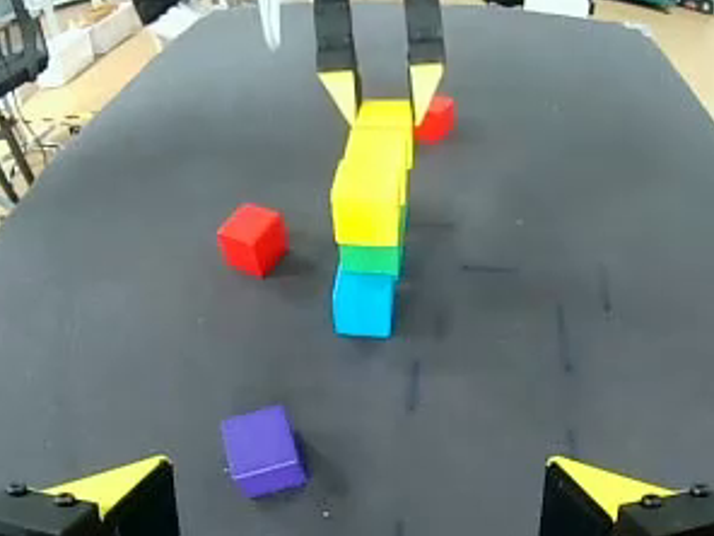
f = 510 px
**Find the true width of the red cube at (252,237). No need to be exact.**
4 centimetres.

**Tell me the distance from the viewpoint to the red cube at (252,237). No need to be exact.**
30 centimetres.

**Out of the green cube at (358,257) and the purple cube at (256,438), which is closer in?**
The purple cube.

